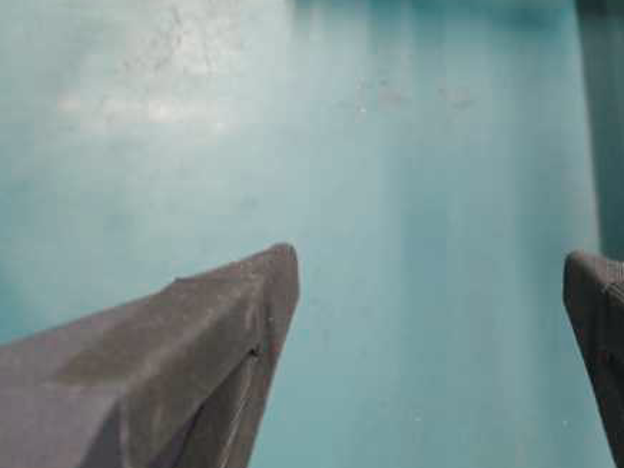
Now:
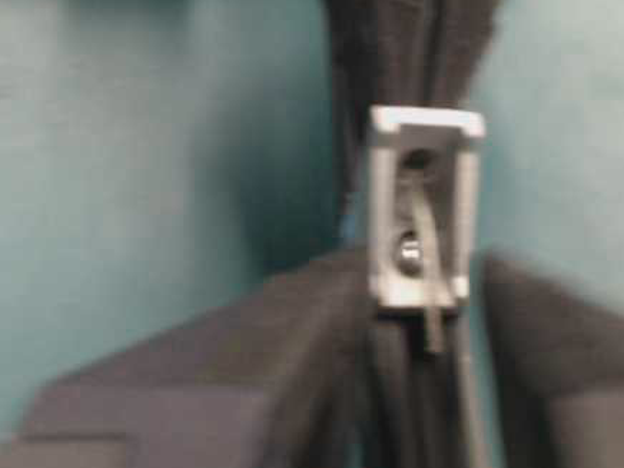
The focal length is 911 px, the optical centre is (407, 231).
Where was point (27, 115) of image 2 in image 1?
[484, 116]
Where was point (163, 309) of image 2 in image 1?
[575, 225]
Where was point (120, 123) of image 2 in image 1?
[536, 121]
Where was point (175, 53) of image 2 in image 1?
[561, 79]
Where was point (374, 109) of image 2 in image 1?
out of view
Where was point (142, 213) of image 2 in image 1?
[555, 173]
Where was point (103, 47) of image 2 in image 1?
[519, 76]
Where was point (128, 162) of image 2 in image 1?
[543, 143]
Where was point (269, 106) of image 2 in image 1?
[621, 110]
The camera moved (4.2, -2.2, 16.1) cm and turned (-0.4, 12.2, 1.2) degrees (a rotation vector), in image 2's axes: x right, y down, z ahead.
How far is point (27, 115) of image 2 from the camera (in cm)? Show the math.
In image 1: (484, 116)
Lens distortion: small
Corrected for the turn = (484, 116) rotated by (0.4, -12.2, -1.2) degrees = (287, 109)
Disparity in x = 287 - 27 = 260 px
Pixels from centre = 287 - 407 = -120 px
Depth = (focal length · move right - pixels from centre · move ahead) / disparity = (911 · 4.2 - (-120) · 16.1) / 260 = (3826.2 - (-1932)) / 260 = 5758.2 / 260 = 22.1 cm
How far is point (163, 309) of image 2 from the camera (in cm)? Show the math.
In image 1: (575, 225)
Lens distortion: small
Corrected for the turn = (575, 225) rotated by (0.4, -12.2, -1.2) degrees = (379, 217)
Disparity in x = 379 - 163 = 216 px
Pixels from centre = 379 - 407 = -28 px
Depth = (focal length · move right - pixels from centre · move ahead) / disparity = (911 · 4.2 - (-28) · 16.1) / 216 = (3826.2 - (-450.8)) / 216 = 4277 / 216 = 19.8 cm
